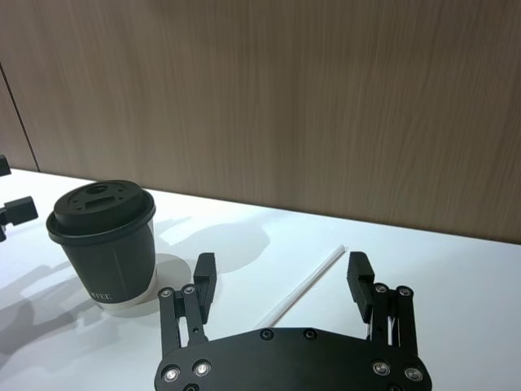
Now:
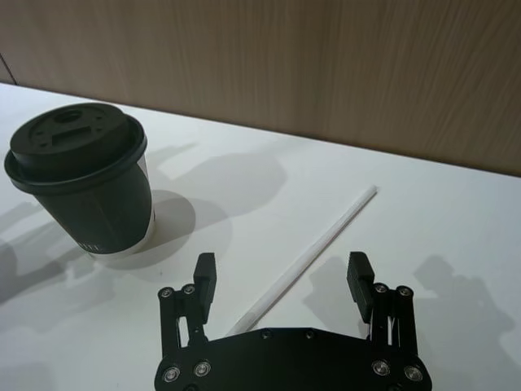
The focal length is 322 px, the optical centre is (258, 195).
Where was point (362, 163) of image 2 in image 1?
[333, 228]
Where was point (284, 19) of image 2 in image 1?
[262, 120]
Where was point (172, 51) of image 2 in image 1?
[176, 143]
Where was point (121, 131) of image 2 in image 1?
[137, 200]
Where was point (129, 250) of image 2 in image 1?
[133, 300]
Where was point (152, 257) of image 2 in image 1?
[152, 308]
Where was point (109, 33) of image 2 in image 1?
[126, 131]
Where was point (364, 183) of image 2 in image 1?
[334, 244]
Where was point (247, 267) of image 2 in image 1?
[234, 314]
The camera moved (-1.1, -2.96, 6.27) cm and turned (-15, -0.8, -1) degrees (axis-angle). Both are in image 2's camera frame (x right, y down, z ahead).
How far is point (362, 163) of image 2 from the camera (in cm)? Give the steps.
Match in image 1: (333, 228)
Lens distortion: small
Corrected for the turn = (333, 228) rotated by (15, 0.8, 1) degrees = (338, 144)
Parallax in x = 338 - 362 = -24 px
Pixels from centre = 338 - 258 = 80 px
Depth = (focal length * move right - pixels from centre * move ahead) / parallax = (322 * (-1.1) - 80 * 6.27) / (-24) = (-354.2 - 501.6) / (-24) = -855.8 / (-24) = 35.7 cm
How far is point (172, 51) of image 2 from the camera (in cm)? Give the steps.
Match in image 1: (176, 143)
Lens distortion: small
Corrected for the turn = (176, 143) rotated by (15, 0.8, 1) degrees = (176, 49)
Parallax in x = 176 - 172 = 4 px, too small to triangulate
Estimated depth: about 36.9 cm
